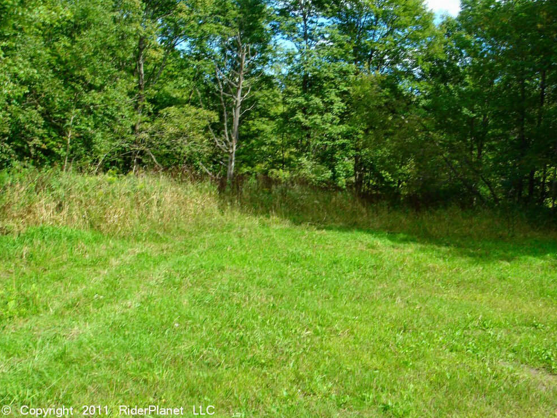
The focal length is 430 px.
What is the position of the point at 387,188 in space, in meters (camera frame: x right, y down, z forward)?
(3.97, -0.75, 15.74)

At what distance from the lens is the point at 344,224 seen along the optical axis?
477 inches

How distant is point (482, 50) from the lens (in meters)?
13.9

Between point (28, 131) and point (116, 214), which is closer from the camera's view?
point (116, 214)

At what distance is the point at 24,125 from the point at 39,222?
733 centimetres

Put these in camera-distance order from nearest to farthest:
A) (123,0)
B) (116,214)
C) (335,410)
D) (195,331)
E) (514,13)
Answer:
(335,410)
(195,331)
(116,214)
(514,13)
(123,0)

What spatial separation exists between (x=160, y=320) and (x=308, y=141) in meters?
13.4

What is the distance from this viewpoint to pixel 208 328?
5095mm

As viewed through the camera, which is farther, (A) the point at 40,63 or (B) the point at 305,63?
(B) the point at 305,63

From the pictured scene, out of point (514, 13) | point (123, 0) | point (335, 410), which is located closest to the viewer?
point (335, 410)

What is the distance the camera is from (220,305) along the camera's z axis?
587 cm

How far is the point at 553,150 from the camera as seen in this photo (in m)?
11.9

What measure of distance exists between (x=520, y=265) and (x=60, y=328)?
316 inches

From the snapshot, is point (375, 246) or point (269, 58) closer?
point (375, 246)

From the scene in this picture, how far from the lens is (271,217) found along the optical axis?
12.0 m

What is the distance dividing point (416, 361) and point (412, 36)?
1588cm

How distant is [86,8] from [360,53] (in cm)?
1087

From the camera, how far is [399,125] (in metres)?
14.2

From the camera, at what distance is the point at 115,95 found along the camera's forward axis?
15.2 metres

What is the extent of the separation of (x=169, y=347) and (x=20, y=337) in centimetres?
163

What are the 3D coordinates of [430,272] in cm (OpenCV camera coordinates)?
(276, 115, 783)

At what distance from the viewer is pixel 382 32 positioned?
18.2 m

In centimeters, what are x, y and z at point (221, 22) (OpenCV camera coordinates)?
(-235, -770, 1788)
